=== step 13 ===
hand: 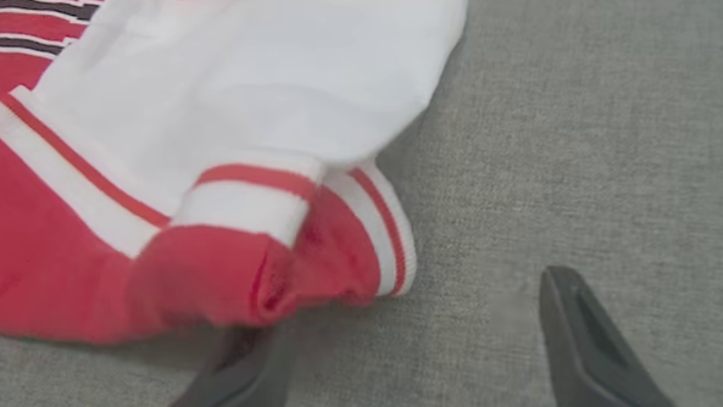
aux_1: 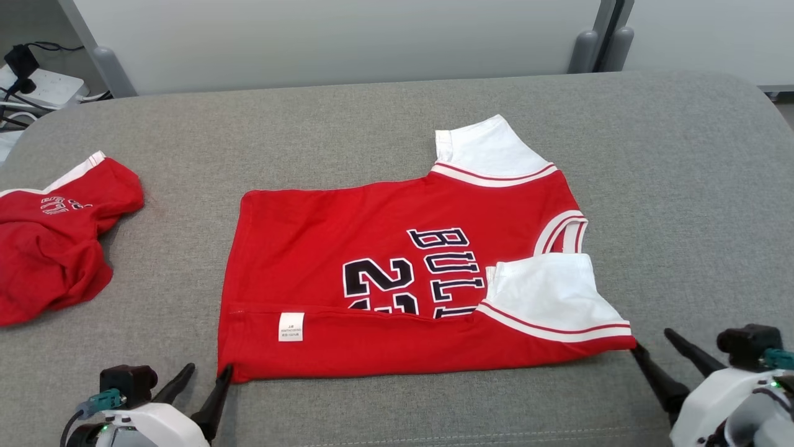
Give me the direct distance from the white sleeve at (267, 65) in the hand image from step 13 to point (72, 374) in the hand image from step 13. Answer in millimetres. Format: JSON {"value_mm": 96}
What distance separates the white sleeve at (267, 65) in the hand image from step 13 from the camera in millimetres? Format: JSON {"value_mm": 162}
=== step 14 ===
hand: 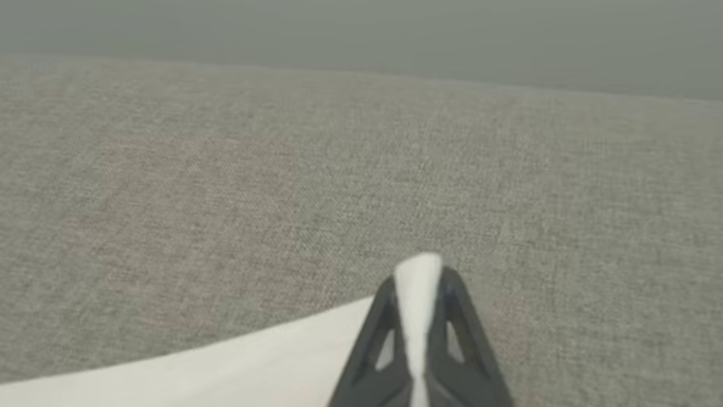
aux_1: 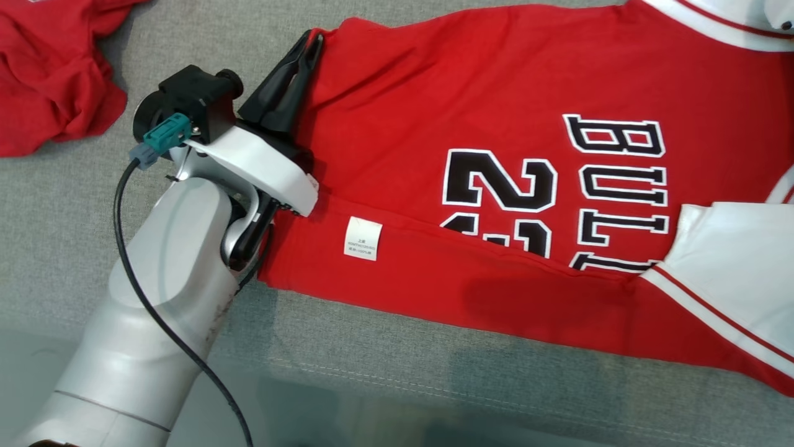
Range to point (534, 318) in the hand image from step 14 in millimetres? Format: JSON {"value_mm": 149}
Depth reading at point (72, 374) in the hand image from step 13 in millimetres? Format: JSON {"value_mm": 165}
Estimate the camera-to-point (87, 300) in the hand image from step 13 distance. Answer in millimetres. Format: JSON {"value_mm": 164}
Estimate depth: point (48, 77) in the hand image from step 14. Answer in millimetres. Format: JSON {"value_mm": 253}
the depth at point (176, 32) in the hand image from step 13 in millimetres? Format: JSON {"value_mm": 200}
